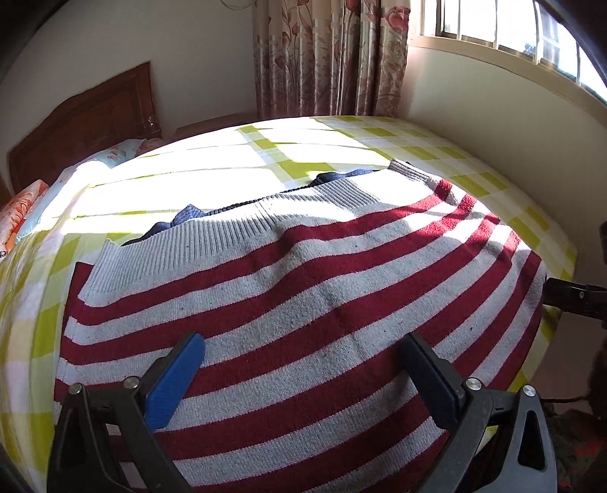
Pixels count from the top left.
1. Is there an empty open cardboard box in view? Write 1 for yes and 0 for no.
0
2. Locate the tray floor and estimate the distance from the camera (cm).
Can't see any tray floor.
